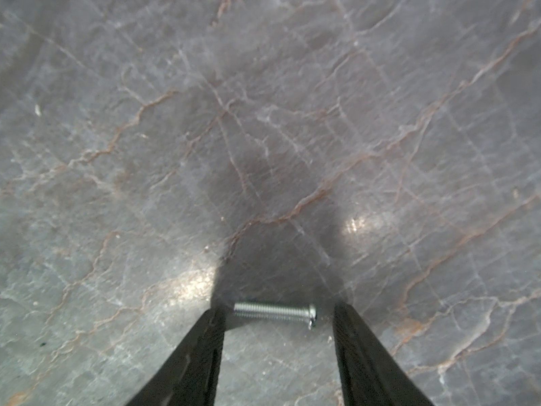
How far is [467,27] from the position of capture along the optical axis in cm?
6.6

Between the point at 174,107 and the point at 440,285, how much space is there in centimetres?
12.0

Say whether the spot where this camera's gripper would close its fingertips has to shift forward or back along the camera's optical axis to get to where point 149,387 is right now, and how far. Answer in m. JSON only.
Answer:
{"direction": "back", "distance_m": 0.036}

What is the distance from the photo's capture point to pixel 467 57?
6.9 centimetres

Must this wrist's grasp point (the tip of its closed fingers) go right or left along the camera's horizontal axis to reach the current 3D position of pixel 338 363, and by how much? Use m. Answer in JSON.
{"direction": "right", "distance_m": 0.026}

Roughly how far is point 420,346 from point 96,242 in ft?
0.47

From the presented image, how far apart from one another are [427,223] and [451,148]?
2.6cm

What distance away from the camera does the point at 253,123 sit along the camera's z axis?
77 mm

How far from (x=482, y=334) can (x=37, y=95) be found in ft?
0.64

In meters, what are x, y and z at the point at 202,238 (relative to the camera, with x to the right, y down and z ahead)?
(-0.027, 0.013, 0.090)

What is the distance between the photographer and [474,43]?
6.7 cm

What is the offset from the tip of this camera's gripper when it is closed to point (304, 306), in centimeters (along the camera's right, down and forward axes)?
(1.0, -0.7, 0.1)

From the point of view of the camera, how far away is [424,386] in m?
0.11

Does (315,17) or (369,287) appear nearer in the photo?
(315,17)

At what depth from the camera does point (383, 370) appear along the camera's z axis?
6.1 cm

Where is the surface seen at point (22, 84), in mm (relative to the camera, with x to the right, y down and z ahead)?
(-83, -37, 78)

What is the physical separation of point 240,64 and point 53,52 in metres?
0.06

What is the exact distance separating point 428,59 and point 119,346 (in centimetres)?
16.2

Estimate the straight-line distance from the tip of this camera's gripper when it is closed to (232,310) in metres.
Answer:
0.02

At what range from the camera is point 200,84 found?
0.07m

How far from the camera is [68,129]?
81 mm

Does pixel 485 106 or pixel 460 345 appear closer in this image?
pixel 485 106

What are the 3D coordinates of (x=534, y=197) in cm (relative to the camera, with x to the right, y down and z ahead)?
(9.7, -0.2, 8.0)

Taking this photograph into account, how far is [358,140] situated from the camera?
77 mm

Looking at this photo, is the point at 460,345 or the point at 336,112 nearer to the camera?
the point at 336,112
